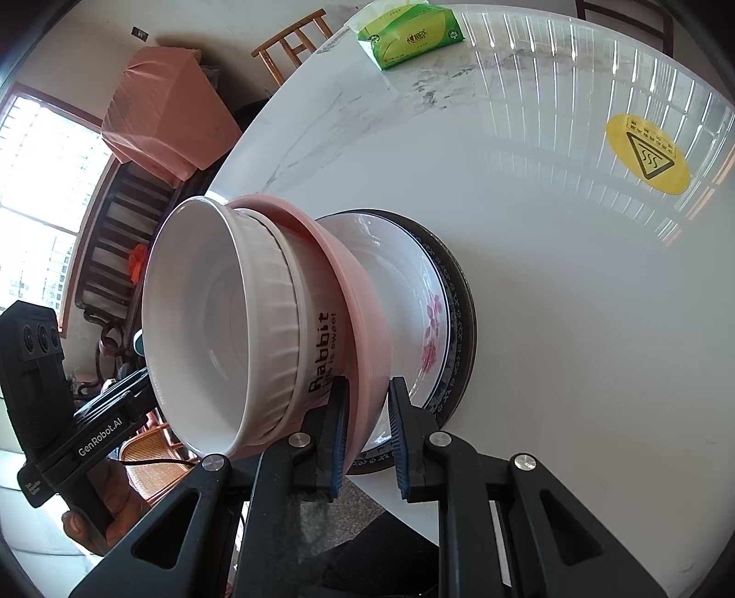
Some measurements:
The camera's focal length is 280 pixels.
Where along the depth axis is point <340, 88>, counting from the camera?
Somewhere near 32.0 cm.
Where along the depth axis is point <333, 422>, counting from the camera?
Somewhere near 8.6 cm.
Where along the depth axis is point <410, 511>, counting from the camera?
Somewhere near 17.4 cm.
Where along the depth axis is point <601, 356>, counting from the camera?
Somewhere near 13.7 cm.
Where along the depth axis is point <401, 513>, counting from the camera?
Somewhere near 17.7 cm.
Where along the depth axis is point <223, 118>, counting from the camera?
Somewhere near 146.5 cm.
